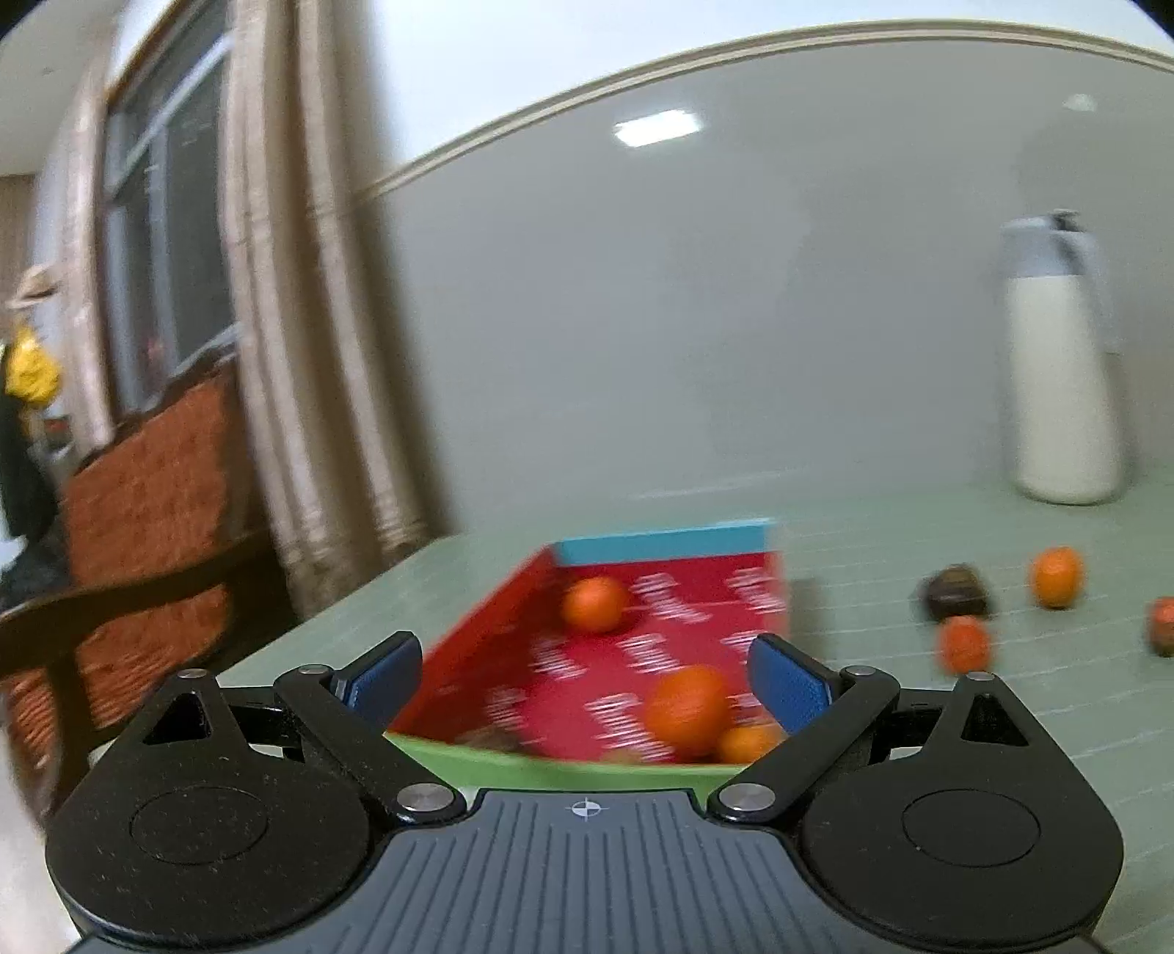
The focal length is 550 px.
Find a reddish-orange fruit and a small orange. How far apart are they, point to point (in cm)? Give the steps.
Reddish-orange fruit: pixel (743, 743), depth ≈ 20.2 cm
Small orange: pixel (593, 604), depth ≈ 35.6 cm
Difference across the image ≈ 6.7 cm
Depth difference = 35.6 - 20.2 = 15.4 cm
Total distance = sqrt(difference across the image^2 + depth difference^2) = sqrt(6.7^2 + 15.4^2) = 16.8 cm
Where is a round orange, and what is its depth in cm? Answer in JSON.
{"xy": [687, 707], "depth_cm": 21.9}
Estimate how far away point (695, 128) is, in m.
0.510
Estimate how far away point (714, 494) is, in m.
0.623
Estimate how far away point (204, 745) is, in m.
0.061
